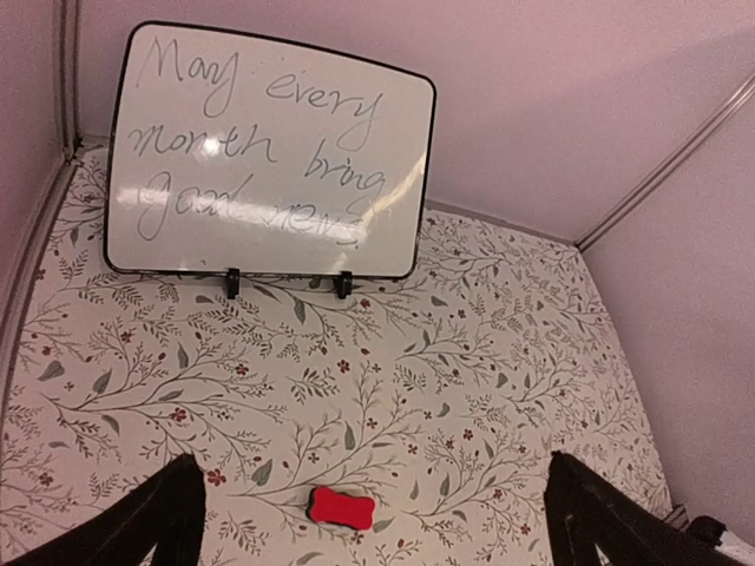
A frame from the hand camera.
<question>How much more must the gripper move forward for its fingers to be level with the red eraser near (x=332, y=507)? Tell me briefly.</question>
<answer>Roughly 16.8cm.</answer>
<question>After going 70cm forward, am I still short of the whiteboard near (x=268, y=156)?</question>
<answer>no</answer>
<question>Which way should the end effector shift to line up with the whiteboard near (x=268, y=156), left or right? Tell me briefly.</question>
<answer>Easy: left.</answer>
<question>How far sideways must you move the gripper to be aligned with the red eraser near (x=332, y=507)? Tell me briefly.</question>
<answer>Something like 4.4cm to the left.</answer>
